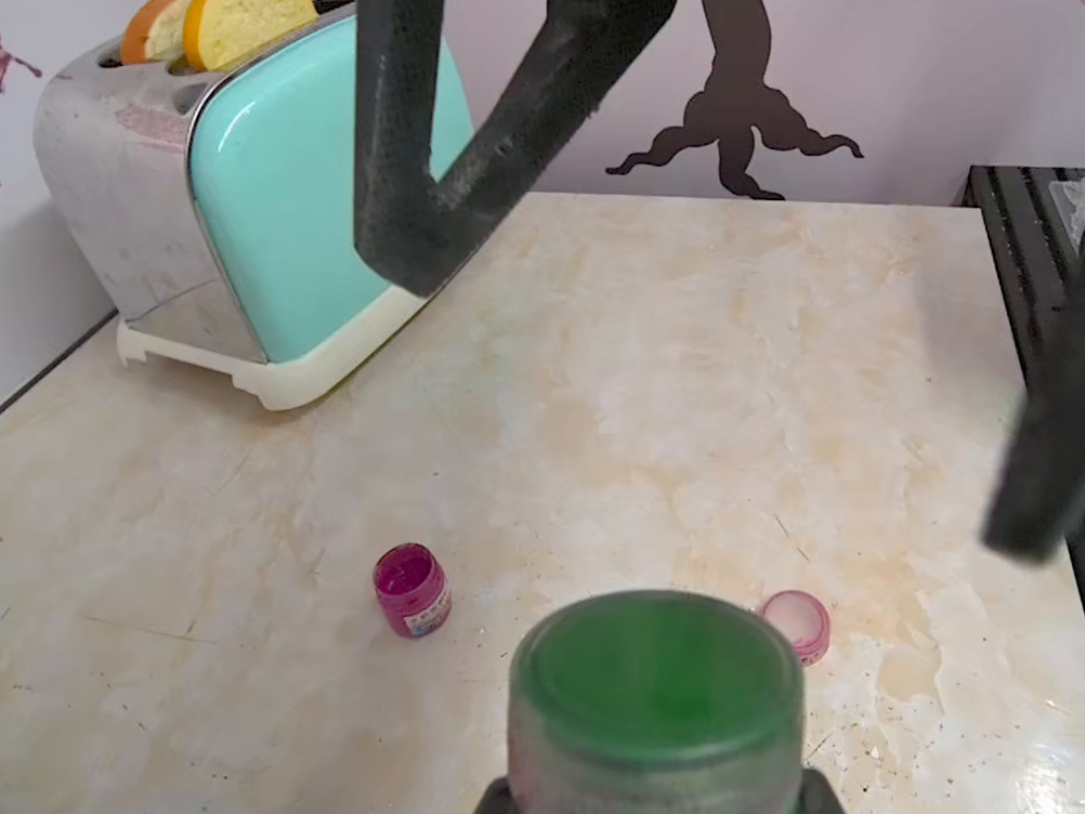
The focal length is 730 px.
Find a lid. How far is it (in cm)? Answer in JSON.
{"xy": [654, 686], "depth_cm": 7.8}
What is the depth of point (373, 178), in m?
0.11
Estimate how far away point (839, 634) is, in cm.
35.3
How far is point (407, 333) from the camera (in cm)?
56.0
